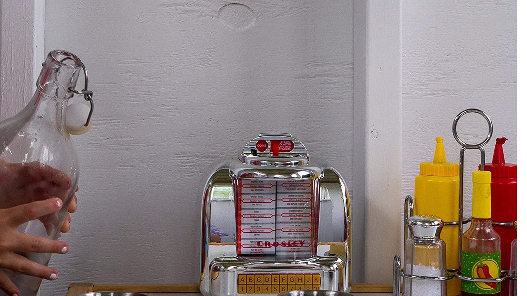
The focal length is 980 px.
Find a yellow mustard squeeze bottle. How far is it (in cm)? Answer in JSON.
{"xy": [441, 204], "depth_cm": 110.1}
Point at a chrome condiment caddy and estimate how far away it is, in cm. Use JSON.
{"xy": [458, 222], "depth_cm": 109.4}
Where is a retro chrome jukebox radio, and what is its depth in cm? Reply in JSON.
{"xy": [273, 224], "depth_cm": 106.6}
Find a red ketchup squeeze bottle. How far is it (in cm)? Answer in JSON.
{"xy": [504, 206], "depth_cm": 108.1}
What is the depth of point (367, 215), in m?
1.193
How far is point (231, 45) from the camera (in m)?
1.220
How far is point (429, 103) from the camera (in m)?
1.233
